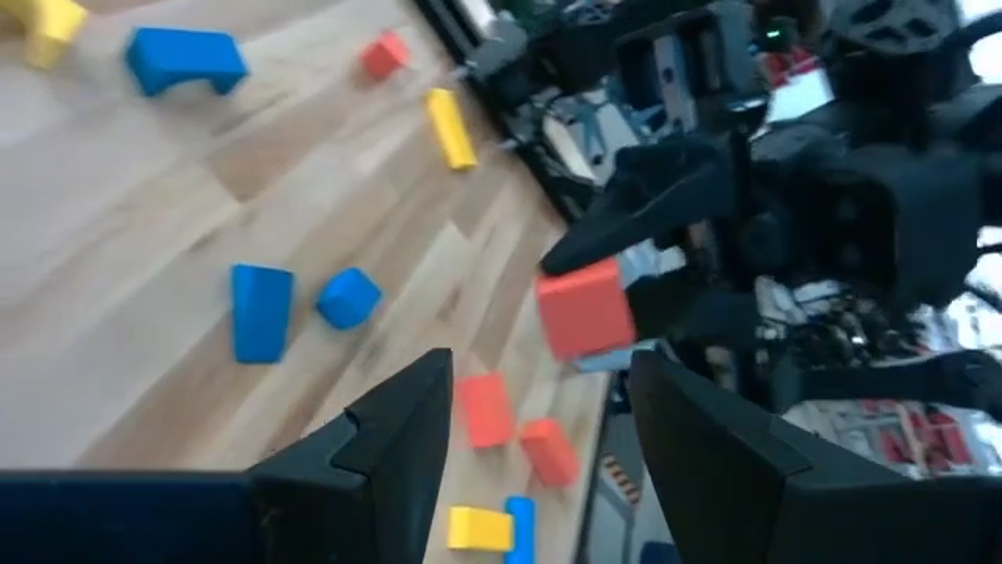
Tell me the distance between the camera and the blue cube at x=349, y=298. Answer in a sentence. -> That's 14.2 inches.
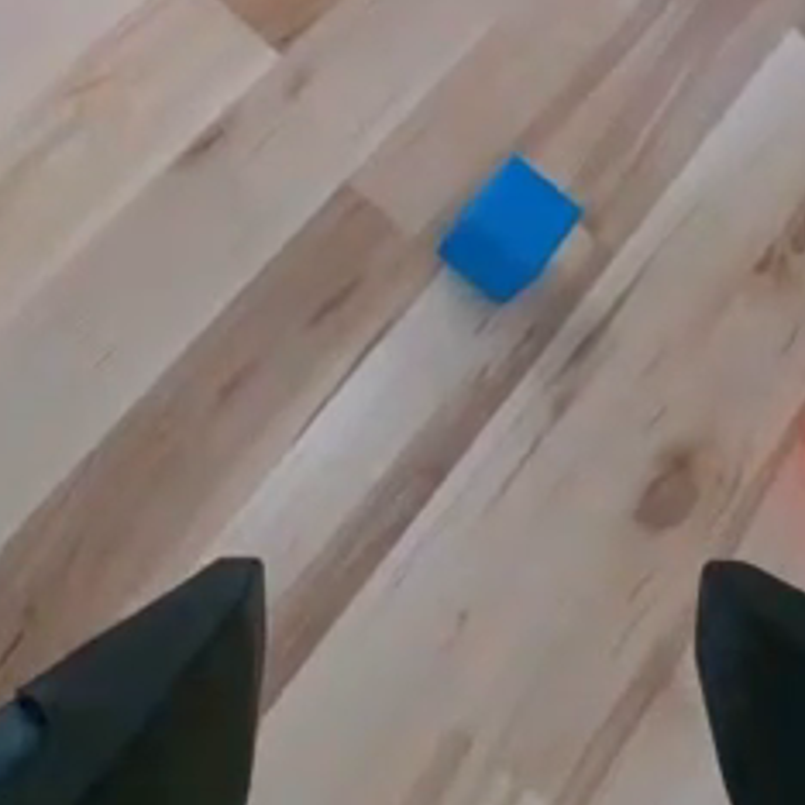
Tell me the distance between the camera and the blue block at x=510, y=228. Answer in a sentence. -> That's 13.9 inches.
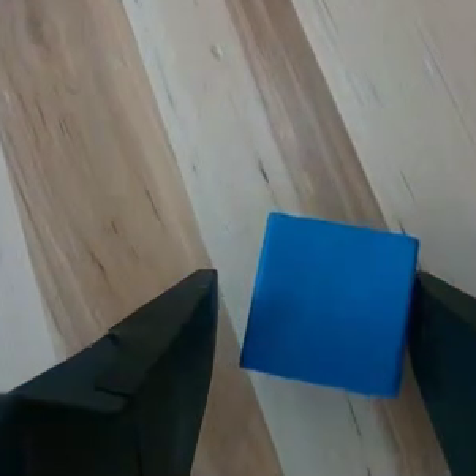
Tell me the distance between the camera and the blue block at x=337, y=268. Answer in a sentence. -> That's 4.0 inches.
